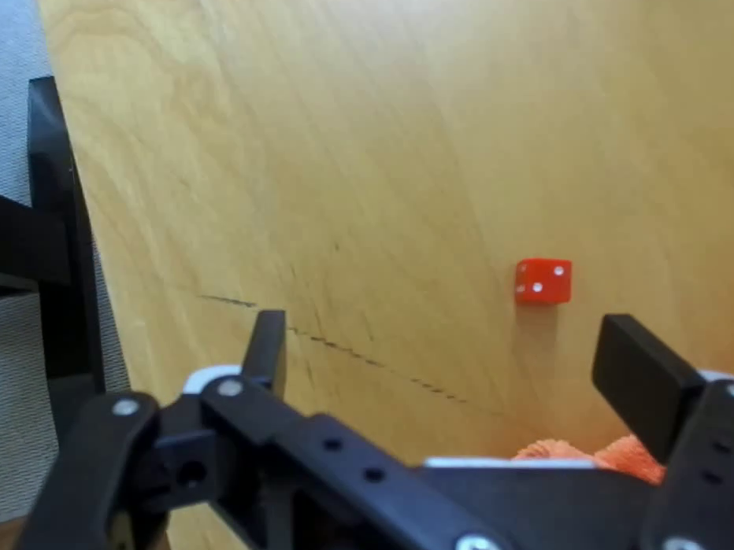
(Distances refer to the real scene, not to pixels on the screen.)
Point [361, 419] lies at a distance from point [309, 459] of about 12.8 centimetres.
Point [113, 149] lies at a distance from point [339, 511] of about 19.0 centimetres.
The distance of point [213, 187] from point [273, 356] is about 11.3 centimetres.
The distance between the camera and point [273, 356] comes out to 12.9 centimetres.
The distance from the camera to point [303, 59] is 22.8 centimetres.
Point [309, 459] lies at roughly 8.7 centimetres from the camera.
